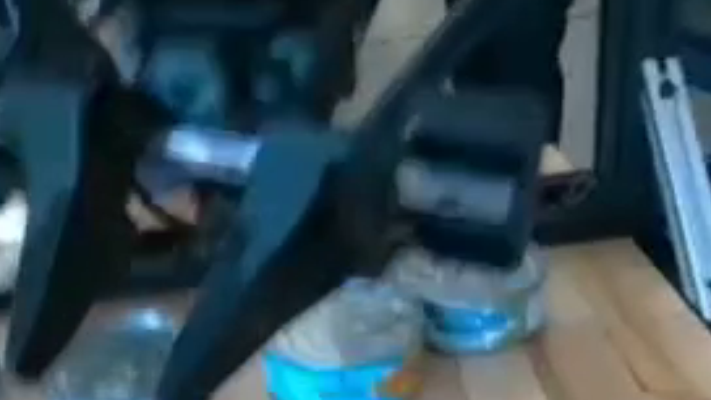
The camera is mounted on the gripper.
In terms of distance from the camera, does the point at x=401, y=145 exceed the point at x=694, y=312? Yes or no? no
Estimate depth: the point at x=372, y=132. approximately 21.3 centimetres
In the actual world, the point at x=252, y=179 is how far from the point at x=56, y=82? approximately 6.7 centimetres
Tell me the distance between the camera and the point at x=56, y=82. approximately 22.9 centimetres
Where along the depth axis is the point at x=252, y=179, counting from the camera? approximately 20.7 centimetres
